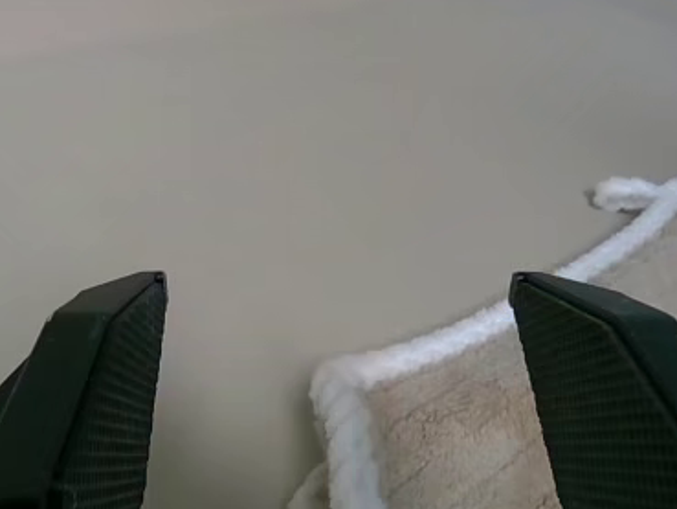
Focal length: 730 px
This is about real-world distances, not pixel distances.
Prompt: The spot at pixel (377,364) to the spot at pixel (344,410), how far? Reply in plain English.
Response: The distance from the spot at pixel (377,364) to the spot at pixel (344,410) is 2.2cm.

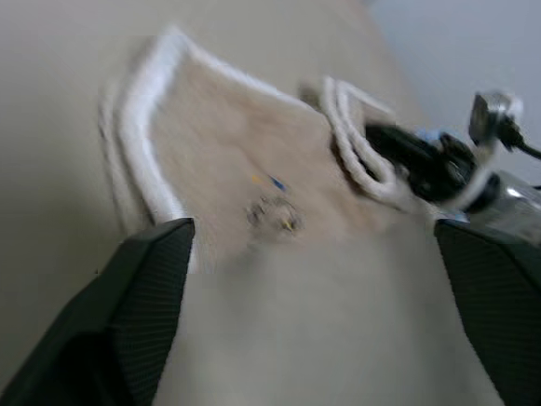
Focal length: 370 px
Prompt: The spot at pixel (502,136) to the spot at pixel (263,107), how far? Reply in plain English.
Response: The distance from the spot at pixel (502,136) to the spot at pixel (263,107) is 22.7cm.

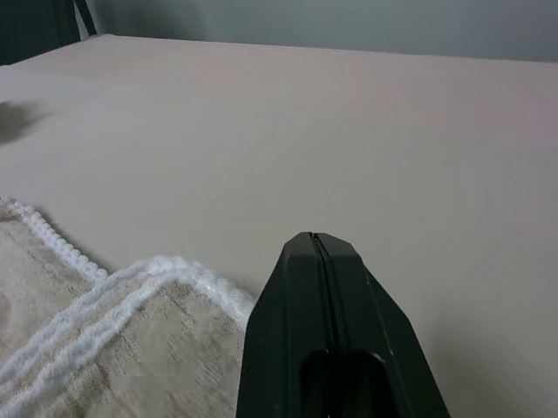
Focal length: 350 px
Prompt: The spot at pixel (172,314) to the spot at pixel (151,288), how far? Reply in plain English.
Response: The distance from the spot at pixel (172,314) to the spot at pixel (151,288) is 1.7cm.

